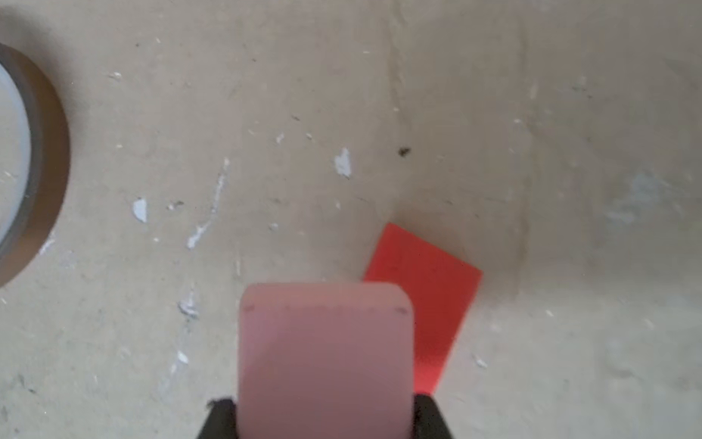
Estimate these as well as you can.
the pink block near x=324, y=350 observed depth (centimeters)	8.9
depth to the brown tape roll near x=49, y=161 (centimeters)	16.4
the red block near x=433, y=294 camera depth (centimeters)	14.9
